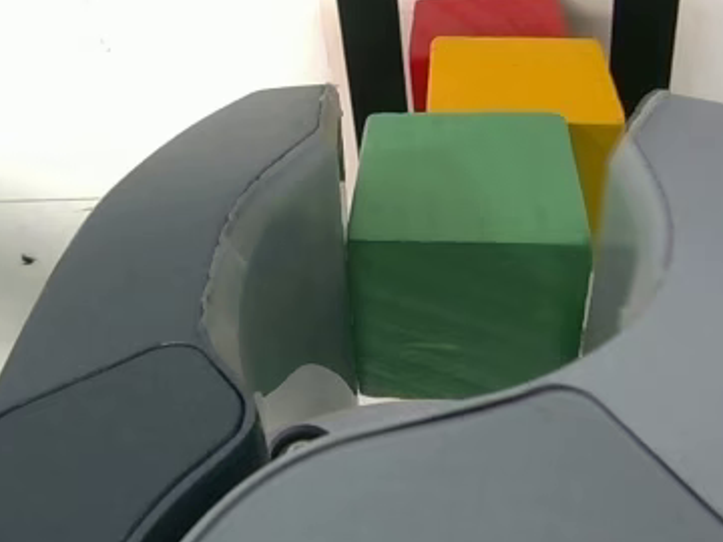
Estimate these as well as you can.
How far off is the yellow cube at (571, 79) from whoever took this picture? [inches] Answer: 6.8
